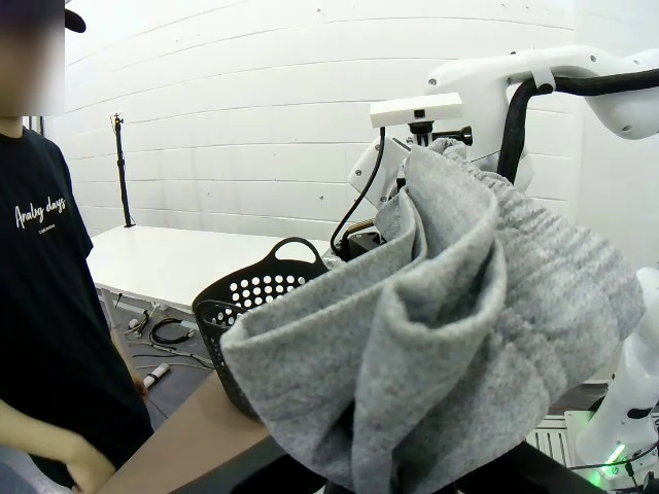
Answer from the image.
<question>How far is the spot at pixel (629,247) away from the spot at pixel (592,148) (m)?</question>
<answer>0.548</answer>
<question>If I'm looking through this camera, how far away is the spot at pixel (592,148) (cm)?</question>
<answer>141.1</answer>
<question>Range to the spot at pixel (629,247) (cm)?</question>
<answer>145.8</answer>
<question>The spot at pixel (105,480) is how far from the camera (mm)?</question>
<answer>436</answer>
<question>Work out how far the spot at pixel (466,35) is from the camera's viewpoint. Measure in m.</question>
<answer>1.460</answer>
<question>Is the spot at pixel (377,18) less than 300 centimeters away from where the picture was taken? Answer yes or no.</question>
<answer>Yes</answer>
